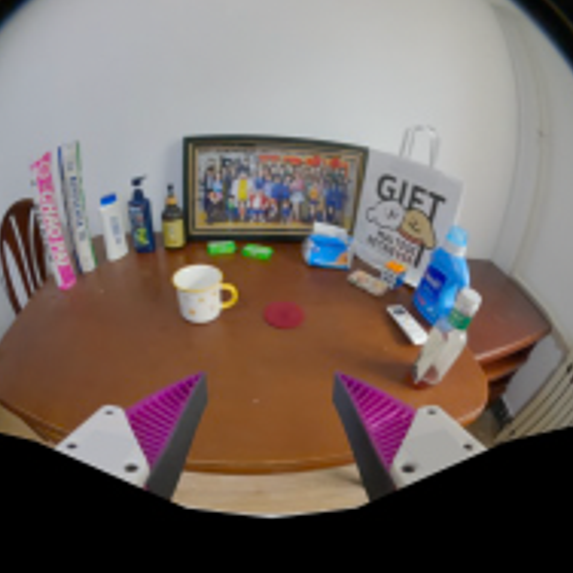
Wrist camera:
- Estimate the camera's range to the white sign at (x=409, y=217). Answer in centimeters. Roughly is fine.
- 65 cm
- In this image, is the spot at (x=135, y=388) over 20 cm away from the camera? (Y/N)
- Y
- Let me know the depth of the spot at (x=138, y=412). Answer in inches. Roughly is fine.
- 4 in
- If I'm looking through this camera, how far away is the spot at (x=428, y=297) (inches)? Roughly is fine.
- 22 in
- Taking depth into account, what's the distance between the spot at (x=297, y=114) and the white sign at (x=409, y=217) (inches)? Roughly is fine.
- 18 in
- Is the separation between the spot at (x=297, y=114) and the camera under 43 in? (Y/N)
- Y
